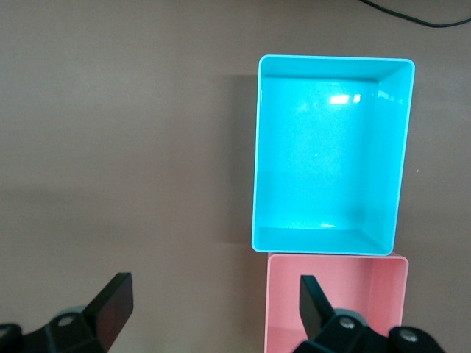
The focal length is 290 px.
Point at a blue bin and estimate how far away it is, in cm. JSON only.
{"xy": [333, 113], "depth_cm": 54.9}
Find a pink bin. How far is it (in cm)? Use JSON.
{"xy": [363, 284], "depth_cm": 59.5}
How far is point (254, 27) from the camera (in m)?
0.528
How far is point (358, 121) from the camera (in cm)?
55.0
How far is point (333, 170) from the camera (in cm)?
56.5
